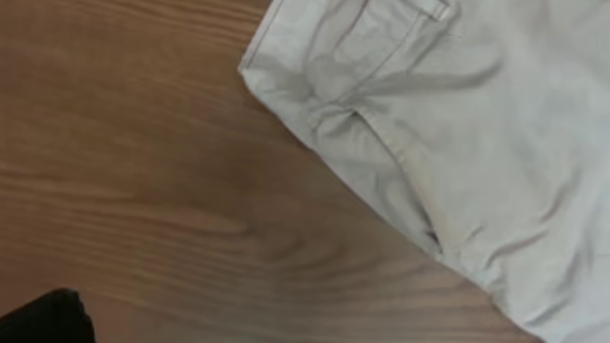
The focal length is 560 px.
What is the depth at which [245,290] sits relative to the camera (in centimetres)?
43.7

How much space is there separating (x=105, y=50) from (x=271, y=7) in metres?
0.132

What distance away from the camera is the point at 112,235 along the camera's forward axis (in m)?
0.444

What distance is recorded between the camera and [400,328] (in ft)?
1.402

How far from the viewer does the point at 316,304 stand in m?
0.432

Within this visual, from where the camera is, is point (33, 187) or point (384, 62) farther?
point (33, 187)

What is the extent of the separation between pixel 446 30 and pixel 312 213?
0.567 feet

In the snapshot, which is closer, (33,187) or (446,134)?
(446,134)

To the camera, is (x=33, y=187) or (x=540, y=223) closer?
(x=540, y=223)

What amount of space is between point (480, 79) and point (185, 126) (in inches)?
8.96

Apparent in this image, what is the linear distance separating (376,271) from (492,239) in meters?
0.091

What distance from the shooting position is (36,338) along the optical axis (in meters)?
0.087

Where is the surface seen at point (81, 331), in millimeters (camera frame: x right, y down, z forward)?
(-38, 27, 101)

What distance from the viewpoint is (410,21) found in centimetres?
41.2

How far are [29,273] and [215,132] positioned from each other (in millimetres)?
179

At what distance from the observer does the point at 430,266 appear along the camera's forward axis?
1.387ft

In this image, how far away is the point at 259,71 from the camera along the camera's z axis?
425 mm

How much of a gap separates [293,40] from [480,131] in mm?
158

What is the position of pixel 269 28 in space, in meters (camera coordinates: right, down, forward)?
(-0.026, -0.110, 0.422)

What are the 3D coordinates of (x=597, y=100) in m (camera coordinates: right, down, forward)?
(0.222, -0.054, 0.402)

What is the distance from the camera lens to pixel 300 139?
1.395 feet
